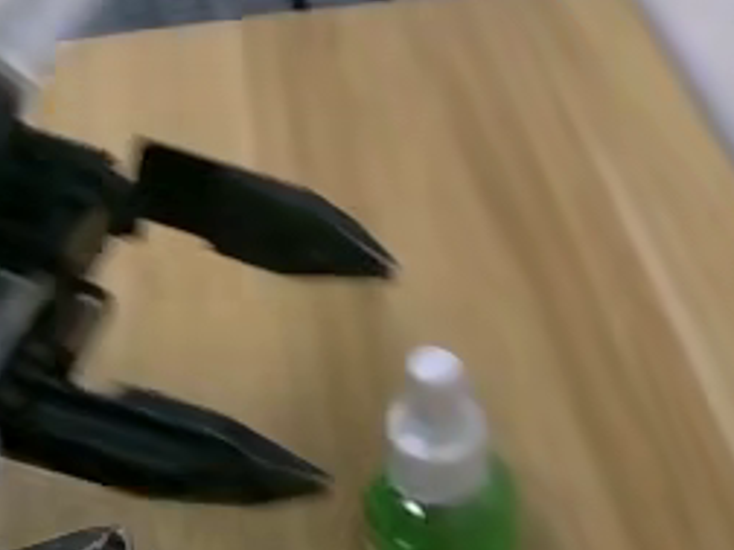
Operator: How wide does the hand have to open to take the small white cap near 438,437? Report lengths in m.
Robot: The small white cap near 438,437: about 0.026 m.
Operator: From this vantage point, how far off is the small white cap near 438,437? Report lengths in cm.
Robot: Maybe 29.7 cm.
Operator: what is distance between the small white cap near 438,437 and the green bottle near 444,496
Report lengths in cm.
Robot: About 2.0 cm apart.
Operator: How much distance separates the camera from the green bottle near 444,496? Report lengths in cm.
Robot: Its depth is about 31.0 cm.
